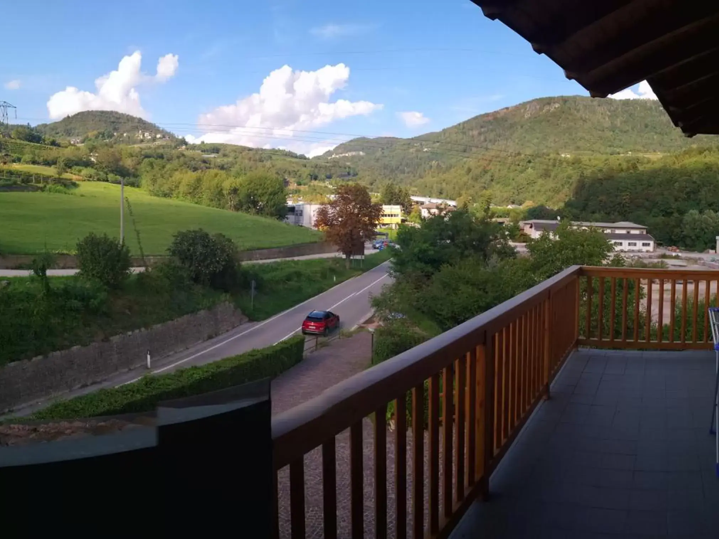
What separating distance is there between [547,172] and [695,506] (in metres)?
71.1

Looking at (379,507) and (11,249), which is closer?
(379,507)

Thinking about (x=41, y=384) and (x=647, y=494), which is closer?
(x=647, y=494)

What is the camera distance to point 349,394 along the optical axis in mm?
1418

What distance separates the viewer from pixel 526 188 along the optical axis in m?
70.9

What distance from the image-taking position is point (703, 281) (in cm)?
538

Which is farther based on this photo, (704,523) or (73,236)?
(73,236)

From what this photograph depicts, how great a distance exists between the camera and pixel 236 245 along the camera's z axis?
3513 centimetres

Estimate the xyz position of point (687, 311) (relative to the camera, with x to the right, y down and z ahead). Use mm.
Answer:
(3757, 487, 6936)

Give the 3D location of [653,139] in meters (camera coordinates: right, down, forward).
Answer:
(38.04, -16.80, 78.45)

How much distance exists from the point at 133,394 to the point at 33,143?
73731 mm

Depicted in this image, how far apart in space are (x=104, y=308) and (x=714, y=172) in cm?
4390

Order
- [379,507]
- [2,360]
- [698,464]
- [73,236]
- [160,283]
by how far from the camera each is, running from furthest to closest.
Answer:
[73,236] → [160,283] → [2,360] → [698,464] → [379,507]

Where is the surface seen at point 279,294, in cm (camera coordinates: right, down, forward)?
(-479, 151, 3721)

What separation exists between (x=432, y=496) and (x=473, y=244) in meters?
29.1

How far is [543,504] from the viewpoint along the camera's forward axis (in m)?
2.68

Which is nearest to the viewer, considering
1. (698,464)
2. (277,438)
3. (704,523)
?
(277,438)

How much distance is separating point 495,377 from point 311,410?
1.67m

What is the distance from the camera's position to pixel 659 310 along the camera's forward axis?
553 centimetres

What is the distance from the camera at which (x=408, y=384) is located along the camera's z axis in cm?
171

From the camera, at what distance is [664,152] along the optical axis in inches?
2820

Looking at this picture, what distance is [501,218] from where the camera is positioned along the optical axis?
47840 millimetres

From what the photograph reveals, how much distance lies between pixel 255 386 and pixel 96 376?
26348 mm
